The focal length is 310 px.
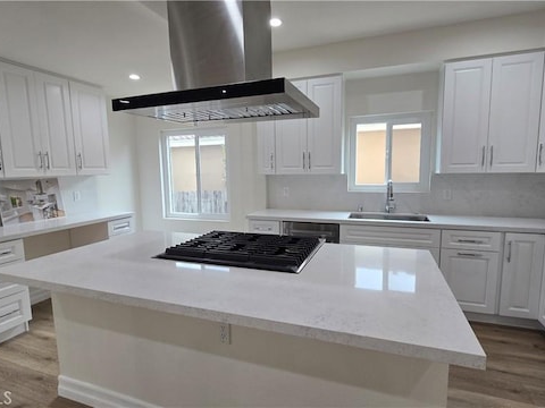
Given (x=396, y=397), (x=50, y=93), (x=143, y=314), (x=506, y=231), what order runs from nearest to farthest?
(x=396, y=397), (x=143, y=314), (x=506, y=231), (x=50, y=93)

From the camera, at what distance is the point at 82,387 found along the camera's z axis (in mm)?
1872

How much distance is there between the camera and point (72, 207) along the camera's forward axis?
382 cm

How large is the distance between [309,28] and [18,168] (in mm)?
3036

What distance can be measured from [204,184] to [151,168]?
0.94 metres

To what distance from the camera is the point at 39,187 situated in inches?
135

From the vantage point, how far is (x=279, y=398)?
1.39m

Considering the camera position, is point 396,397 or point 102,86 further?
point 102,86

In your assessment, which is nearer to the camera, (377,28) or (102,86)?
(377,28)

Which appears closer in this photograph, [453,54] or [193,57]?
[193,57]

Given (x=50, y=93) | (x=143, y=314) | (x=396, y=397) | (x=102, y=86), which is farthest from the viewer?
(x=102, y=86)

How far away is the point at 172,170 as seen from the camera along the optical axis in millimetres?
4927

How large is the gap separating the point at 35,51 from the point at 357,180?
337cm

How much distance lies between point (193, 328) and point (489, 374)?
79.6 inches

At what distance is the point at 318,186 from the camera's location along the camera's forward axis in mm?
3687

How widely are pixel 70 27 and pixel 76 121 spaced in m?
1.41

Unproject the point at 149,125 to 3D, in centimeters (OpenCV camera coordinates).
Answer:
(-191, -123, 480)

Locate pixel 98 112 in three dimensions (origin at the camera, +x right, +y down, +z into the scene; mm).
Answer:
(-2138, -1122, 3798)

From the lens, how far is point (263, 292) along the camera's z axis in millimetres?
1246

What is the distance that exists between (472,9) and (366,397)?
2950mm

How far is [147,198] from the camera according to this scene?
4.99 metres

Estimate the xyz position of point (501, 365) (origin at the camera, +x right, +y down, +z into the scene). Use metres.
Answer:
(1.63, 1.15, 2.18)

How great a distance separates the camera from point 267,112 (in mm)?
1808
